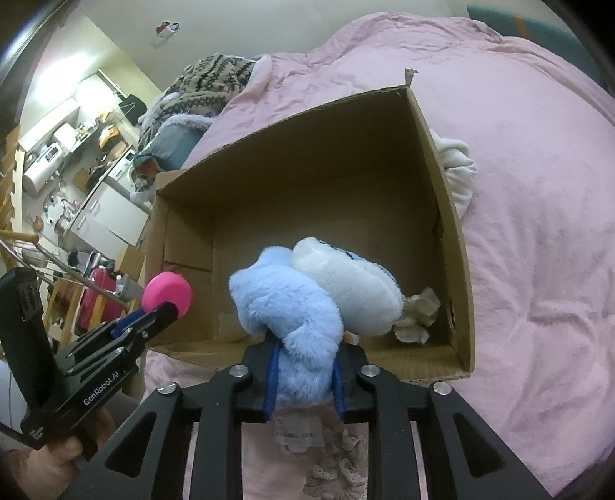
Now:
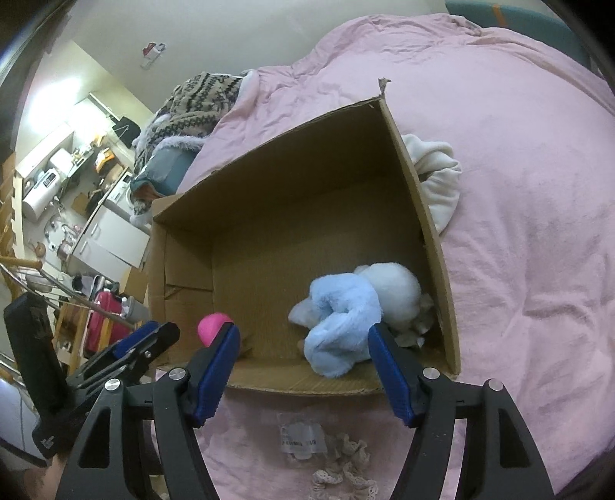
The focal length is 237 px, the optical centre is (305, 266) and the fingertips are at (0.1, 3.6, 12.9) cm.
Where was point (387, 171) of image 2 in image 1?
[403, 162]
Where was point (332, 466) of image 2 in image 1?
[328, 461]
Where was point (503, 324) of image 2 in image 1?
[508, 327]
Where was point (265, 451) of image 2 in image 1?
[258, 441]
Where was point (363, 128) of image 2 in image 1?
[385, 115]
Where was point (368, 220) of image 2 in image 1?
[380, 208]
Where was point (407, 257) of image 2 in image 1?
[419, 249]
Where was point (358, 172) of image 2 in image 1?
[374, 159]
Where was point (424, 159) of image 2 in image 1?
[441, 154]
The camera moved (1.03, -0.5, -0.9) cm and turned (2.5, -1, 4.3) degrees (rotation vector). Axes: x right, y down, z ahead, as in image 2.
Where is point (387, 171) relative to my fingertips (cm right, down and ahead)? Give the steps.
In image 1: (403, 162)
Lens distortion: too large to triangulate
Depth ≈ 21.4 cm
Right of the camera ≈ 8.2 cm
Down from the camera ≈ -9.5 cm
From the fingertips = (right, down, depth) - fingertips = (8.2, -9.5, 21.4) - (0.1, 3.6, 12.9) = (8.1, -13.1, 8.5) cm
If I closed now, would that point be between the fingertips? no
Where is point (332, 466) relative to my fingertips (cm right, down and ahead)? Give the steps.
In image 1: (328, 461)
Lens distortion: too large to triangulate
Depth ≈ 14.6 cm
Right of the camera ≈ 2.3 cm
Down from the camera ≈ 16.9 cm
From the fingertips = (right, down, depth) - fingertips = (2.3, 16.9, 14.6) - (0.1, 3.6, 12.9) = (2.2, 13.3, 1.7) cm
If I closed now, would that point be between the fingertips? no
